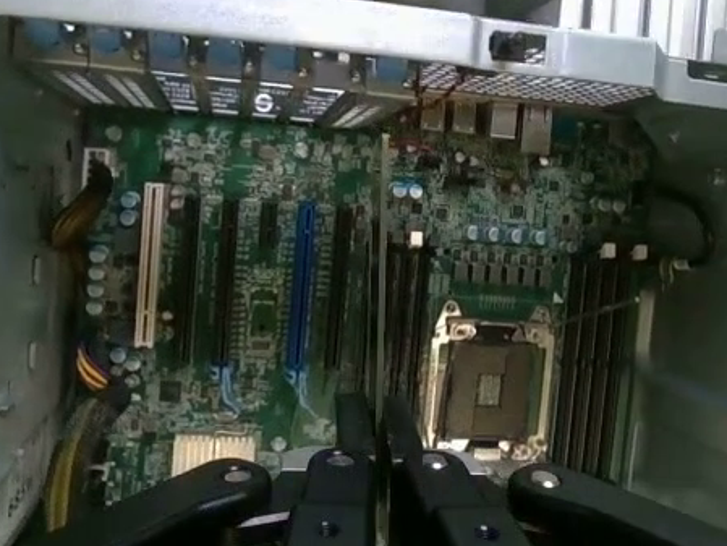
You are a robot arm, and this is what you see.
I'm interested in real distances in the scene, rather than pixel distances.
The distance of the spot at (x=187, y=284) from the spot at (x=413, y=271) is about 129 mm.
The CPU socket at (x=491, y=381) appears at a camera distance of 396 mm.
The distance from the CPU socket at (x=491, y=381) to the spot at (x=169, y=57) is 268 mm.
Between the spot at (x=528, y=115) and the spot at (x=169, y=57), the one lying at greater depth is the spot at (x=528, y=115).
